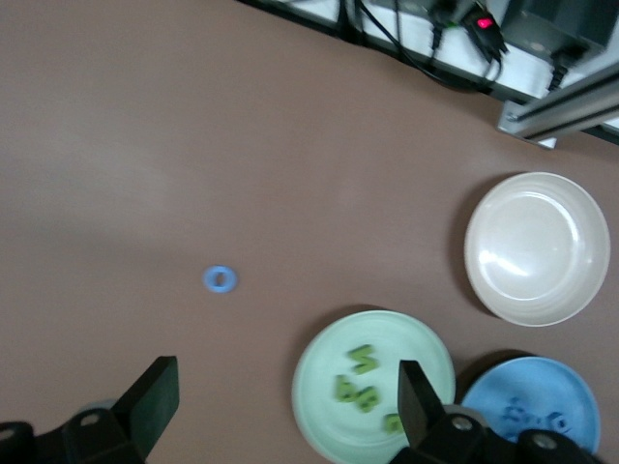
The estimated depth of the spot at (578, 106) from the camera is 0.375 m.
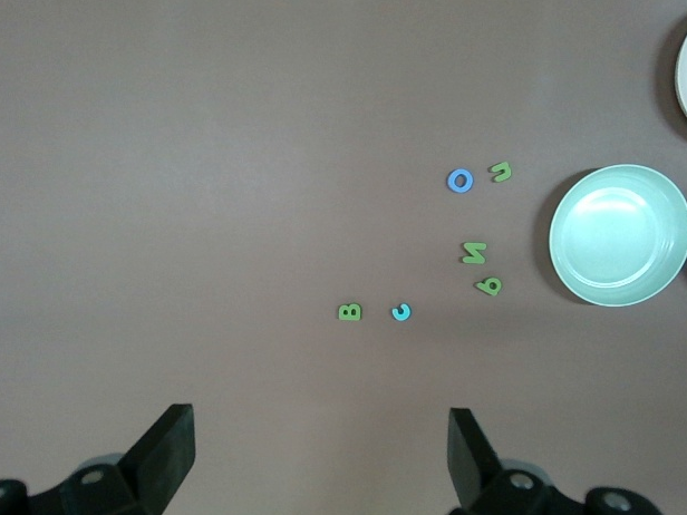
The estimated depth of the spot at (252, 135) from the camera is 0.608 m.
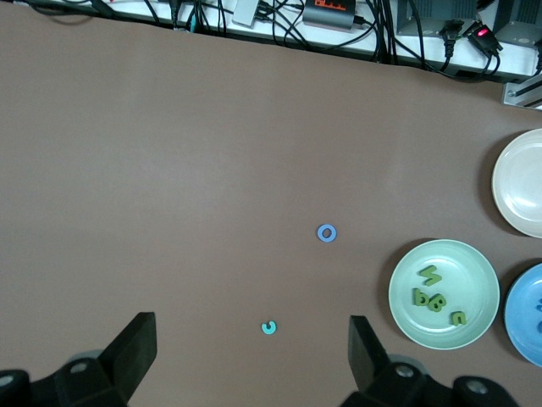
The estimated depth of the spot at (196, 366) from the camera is 0.613 m.
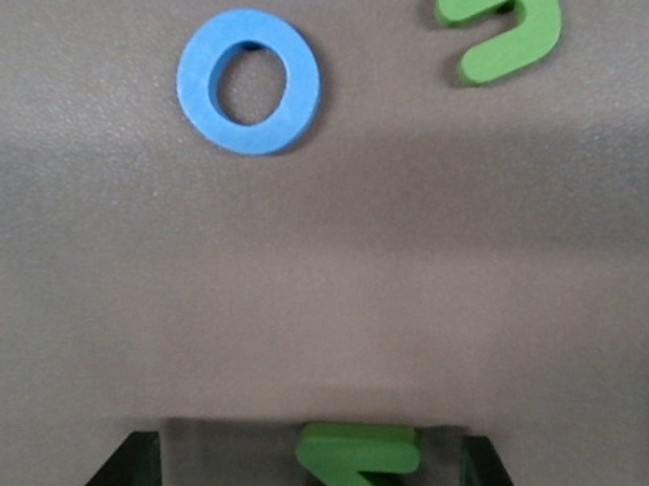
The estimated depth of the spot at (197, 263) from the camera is 0.147 m.
